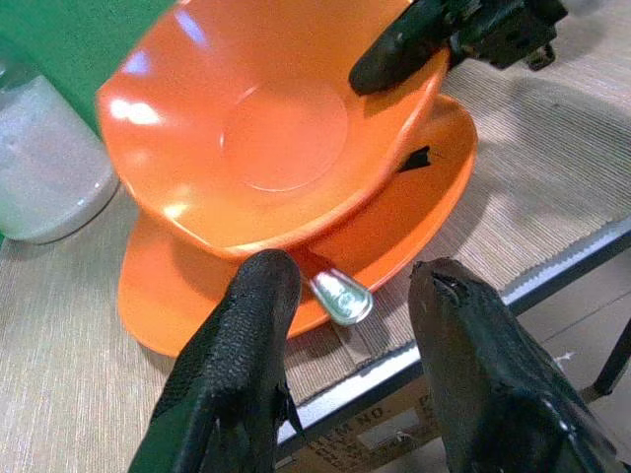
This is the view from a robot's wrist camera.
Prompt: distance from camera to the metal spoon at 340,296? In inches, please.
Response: about 7.0 inches

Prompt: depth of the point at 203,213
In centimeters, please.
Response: about 21.3 centimeters

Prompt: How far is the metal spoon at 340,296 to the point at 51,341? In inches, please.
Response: about 7.7 inches

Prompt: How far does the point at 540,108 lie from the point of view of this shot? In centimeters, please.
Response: about 23.1 centimeters

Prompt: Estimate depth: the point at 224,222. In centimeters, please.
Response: about 20.8 centimeters

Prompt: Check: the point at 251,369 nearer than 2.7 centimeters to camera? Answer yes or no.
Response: no

